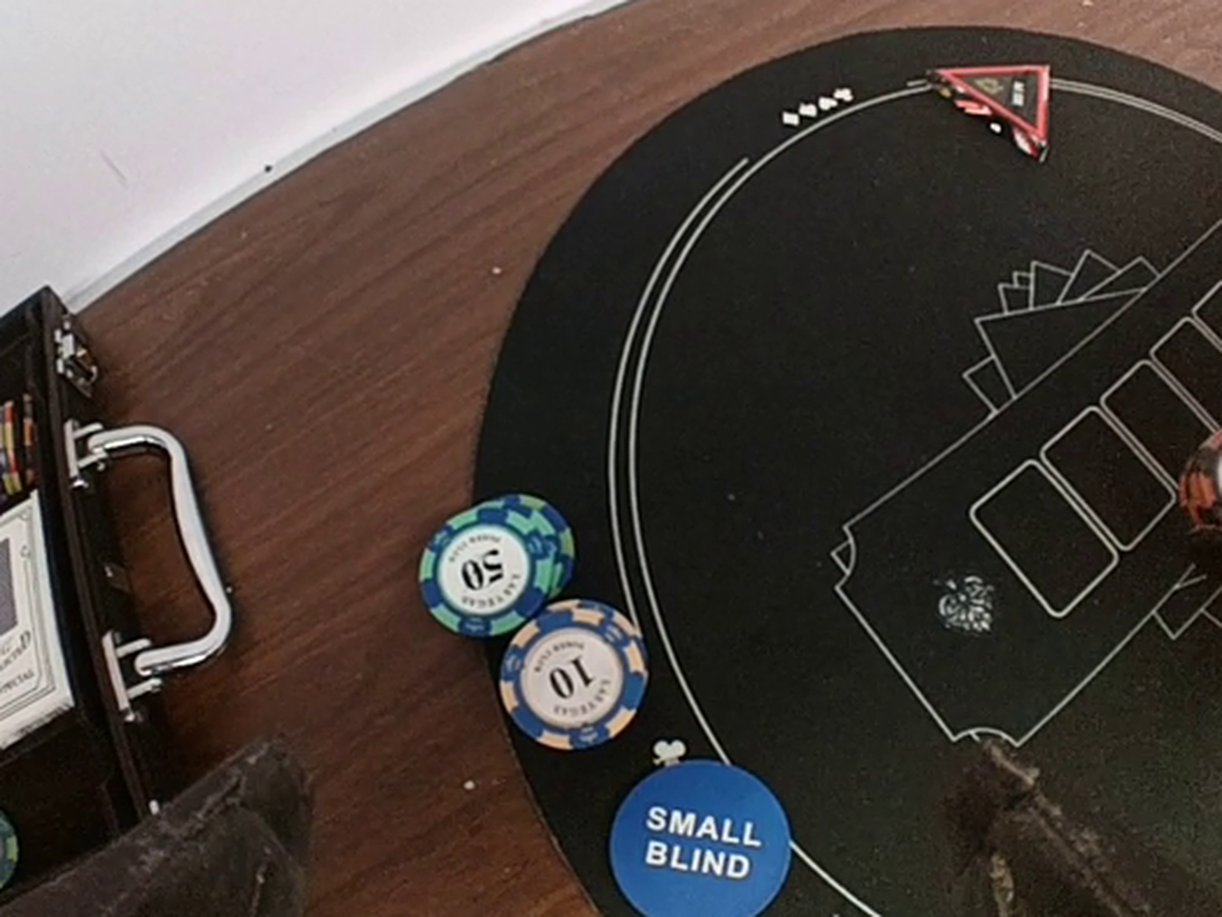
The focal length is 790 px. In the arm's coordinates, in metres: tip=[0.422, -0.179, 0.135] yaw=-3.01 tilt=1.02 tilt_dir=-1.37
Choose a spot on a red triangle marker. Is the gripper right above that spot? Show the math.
Red triangle marker: pixel (1006, 96)
Spot straight below the gripper: (673, 829)
Offset right in the picture ≈ 0.164 m
Offset up in the picture ≈ 0.285 m
Picture right, in the arm's axes = (cos(yaw), sin(yaw)) = (cos(-3.01), sin(-3.01)) = (-0.991, -0.131)
Picture up, in the arm's axes = (-sin(yaw), cos(yaw)) = (0.131, -0.991)
Move = offset right × picture right + offset up × picture up = 0.164 × (-0.991, -0.131) + 0.285 × (0.131, -0.991) = (-0.125, -0.304) m
Goal = tip + move = (0.422, -0.179) + (-0.125, -0.304) = (0.297, -0.483) m
Distance to move = √((-0.125)² + (-0.304)²) = 0.329 m
Lined up (within 0.02 m)? 0.329 ≥ 0.02, so no
